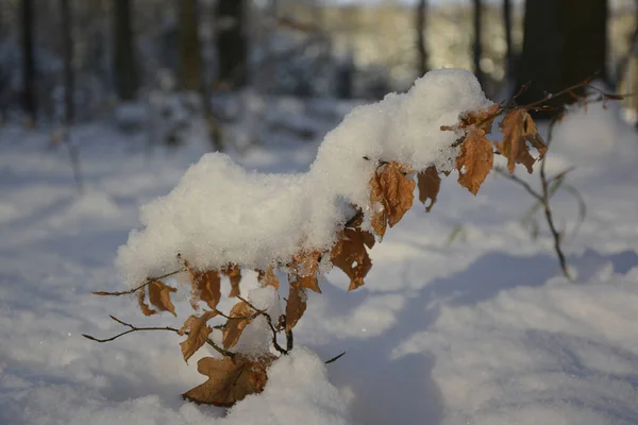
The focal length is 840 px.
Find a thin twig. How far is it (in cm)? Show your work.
Location: (153, 328)
Opposite edges: (82, 334), (234, 353)
Apparent size = sqrt((234 - 82)^2 + (353 - 334)^2) = 153 px
Physical size: about 12.5 cm
Depth = focal length * physical size / apparent size = 840 * 12.5 / 153 = 68.6 cm
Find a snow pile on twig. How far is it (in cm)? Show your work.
Location: (301, 200)
Opposite edges: (122, 270), (483, 98)
Apparent size = sqrt((483 - 122)^2 + (270 - 98)^2) = 400 px
Physical size: about 31.8 cm
Depth = focal length * physical size / apparent size = 840 * 31.8 / 400 = 66.8 cm
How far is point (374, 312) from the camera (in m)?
0.848
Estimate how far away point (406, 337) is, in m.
0.796
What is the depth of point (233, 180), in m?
0.694
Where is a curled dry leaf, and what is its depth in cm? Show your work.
Location: (230, 379)
Opposite edges: (182, 395), (274, 358)
Apparent size = sqrt((274 - 182)^2 + (395 - 358)^2) = 99 px
Physical size: about 8.2 cm
Depth = focal length * physical size / apparent size = 840 * 8.2 / 99 = 69.6 cm
